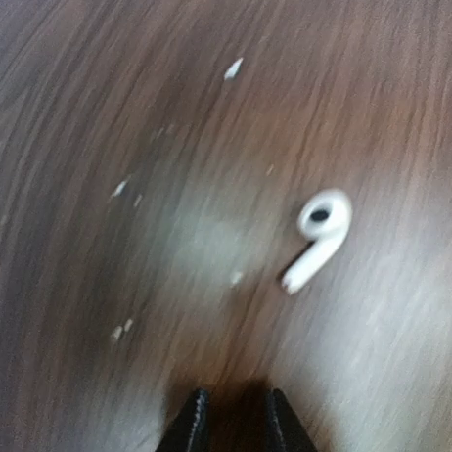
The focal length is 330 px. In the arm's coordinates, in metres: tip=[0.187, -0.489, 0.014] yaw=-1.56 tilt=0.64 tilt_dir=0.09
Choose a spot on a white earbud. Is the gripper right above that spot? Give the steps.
White earbud: at (324, 222)
Where the gripper would land: (237, 402)
Error right in the picture ≈ 0.028 m
Error up in the picture ≈ 0.057 m
Picture right, in the arm's axes = (cos(yaw), sin(yaw)) = (cos(-1.56), sin(-1.56)) = (0.011, -1.000)
Picture up, in the arm's axes = (-sin(yaw), cos(yaw)) = (1.000, 0.011)
Move = error right × picture right + error up × picture up = 0.028 × (0.011, -1.000) + 0.057 × (1.000, 0.011) = (0.057, -0.027) m
Target = tip + move = (0.187, -0.489) + (0.057, -0.027) = (0.244, -0.516) m
Length of the move = √(0.057² + (-0.027)²) = 0.063 m
Lined up (within 0.02 m)? 0.063 ≥ 0.02, so no
